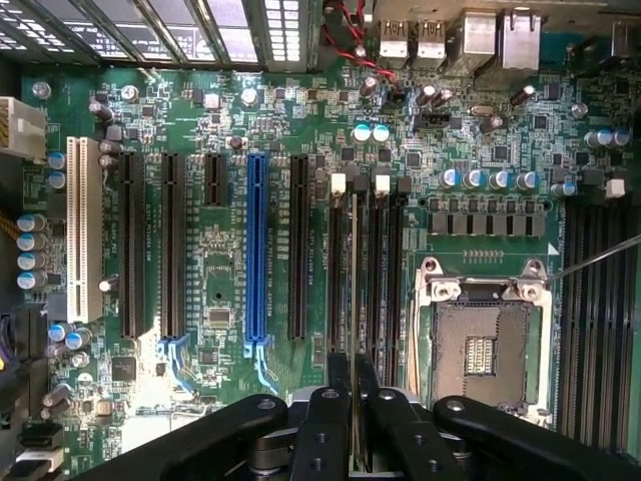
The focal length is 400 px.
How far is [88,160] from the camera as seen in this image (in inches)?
7.04

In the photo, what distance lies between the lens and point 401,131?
0.654 feet

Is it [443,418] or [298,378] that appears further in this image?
[298,378]

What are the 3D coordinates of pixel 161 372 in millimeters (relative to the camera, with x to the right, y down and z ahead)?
(-80, 64, 198)

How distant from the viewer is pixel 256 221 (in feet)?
0.623

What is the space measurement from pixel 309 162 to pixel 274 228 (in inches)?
1.48

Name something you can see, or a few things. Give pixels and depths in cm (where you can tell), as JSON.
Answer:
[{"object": "ram", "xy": [355, 302]}, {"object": "empty silver processor socket", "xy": [481, 340], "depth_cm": 20.4}, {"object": "green motherboard", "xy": [220, 250], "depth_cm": 19.8}]

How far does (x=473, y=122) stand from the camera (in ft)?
0.659

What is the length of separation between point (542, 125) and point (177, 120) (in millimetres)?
186

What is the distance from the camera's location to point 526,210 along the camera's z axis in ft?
0.667

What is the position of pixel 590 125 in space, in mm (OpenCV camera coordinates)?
(142, -63, 204)

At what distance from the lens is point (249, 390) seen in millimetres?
201

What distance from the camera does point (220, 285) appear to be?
0.198 meters

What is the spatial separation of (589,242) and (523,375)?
7.7 centimetres

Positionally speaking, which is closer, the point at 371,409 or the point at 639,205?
the point at 371,409

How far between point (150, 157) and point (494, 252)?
0.592ft

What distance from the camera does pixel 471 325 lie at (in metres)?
0.203

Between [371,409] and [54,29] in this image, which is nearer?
[371,409]
